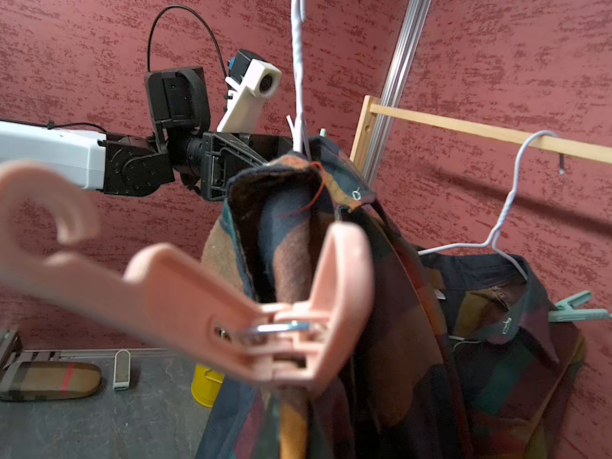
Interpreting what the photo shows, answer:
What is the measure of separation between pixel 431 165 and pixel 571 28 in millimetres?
284

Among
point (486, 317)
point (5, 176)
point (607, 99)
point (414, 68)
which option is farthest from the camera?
point (414, 68)

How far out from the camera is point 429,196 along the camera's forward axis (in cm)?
71.4

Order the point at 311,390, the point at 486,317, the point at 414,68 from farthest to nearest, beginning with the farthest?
the point at 414,68 > the point at 486,317 > the point at 311,390

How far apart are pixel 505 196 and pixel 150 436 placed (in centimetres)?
70.0

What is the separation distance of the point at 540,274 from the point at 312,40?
580mm

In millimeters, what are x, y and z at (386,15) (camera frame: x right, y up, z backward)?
(178, 447, -773)

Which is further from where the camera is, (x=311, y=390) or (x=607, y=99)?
(x=607, y=99)

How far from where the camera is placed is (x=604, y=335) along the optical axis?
0.45 metres

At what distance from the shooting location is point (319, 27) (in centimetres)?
72.4

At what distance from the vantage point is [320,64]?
0.75 meters

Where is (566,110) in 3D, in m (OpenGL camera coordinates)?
(0.363, 0.156, -0.503)

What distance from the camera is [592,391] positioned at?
0.45m

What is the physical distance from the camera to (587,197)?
471 mm

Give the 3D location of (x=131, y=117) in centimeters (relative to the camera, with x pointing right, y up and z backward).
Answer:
(-33.9, 20.1, -64.4)

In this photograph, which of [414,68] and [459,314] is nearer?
[459,314]

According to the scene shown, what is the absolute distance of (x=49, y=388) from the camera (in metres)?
0.58

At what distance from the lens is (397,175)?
80.7 cm

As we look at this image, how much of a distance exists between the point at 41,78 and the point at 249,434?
28.02 inches

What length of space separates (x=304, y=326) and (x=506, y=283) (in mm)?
387

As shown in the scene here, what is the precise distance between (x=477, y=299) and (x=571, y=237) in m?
0.19

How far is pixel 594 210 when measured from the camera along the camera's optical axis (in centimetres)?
46.5

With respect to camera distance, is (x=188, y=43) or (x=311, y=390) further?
(x=188, y=43)
